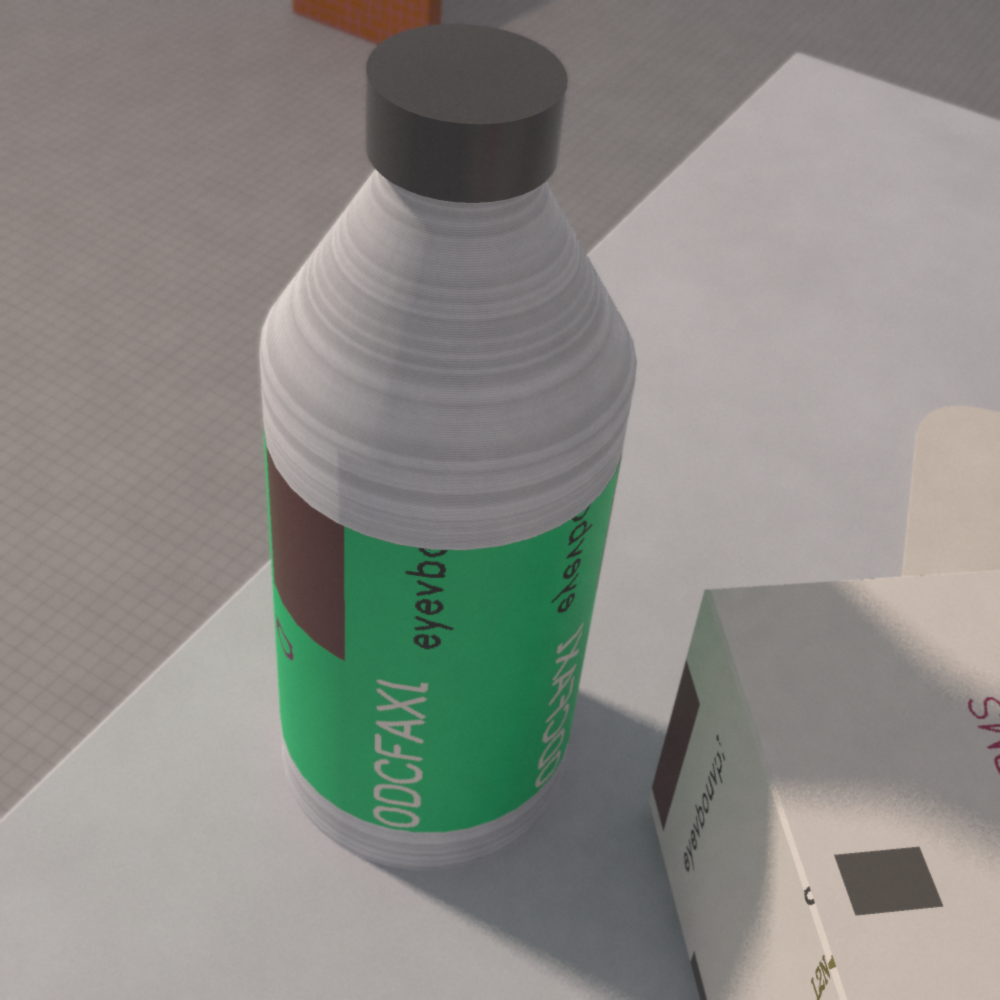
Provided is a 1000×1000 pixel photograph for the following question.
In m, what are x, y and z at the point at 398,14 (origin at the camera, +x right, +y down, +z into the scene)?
(-0.160, -0.766, 2.232)

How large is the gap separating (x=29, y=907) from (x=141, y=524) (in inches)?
49.18

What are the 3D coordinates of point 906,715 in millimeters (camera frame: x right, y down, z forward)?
(72, 38, 252)

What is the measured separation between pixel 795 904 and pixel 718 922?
4.6cm

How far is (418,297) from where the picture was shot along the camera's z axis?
0.217 metres

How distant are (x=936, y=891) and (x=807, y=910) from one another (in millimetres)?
21

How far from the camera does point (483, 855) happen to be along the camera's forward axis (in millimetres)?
309

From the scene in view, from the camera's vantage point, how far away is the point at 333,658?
10.40 inches

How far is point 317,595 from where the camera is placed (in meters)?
0.255

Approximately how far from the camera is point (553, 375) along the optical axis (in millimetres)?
225

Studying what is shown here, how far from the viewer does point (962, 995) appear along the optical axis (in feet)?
0.704

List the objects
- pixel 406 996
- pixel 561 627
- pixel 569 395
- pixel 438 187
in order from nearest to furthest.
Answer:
1. pixel 438 187
2. pixel 569 395
3. pixel 561 627
4. pixel 406 996

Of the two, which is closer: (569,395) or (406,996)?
(569,395)

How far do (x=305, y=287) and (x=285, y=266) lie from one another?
166.2cm

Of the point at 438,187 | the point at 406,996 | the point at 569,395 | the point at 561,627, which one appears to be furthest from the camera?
the point at 406,996

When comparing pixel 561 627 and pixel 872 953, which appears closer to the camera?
pixel 872 953

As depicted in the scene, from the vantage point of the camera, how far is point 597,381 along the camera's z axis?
232 mm

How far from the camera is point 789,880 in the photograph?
0.232 metres

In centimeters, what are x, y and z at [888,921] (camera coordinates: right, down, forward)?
(6.1, 6.6, 22.2)

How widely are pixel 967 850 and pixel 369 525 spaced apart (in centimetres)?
11.2

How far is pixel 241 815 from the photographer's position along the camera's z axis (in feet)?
1.027

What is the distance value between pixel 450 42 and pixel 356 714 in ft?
0.414
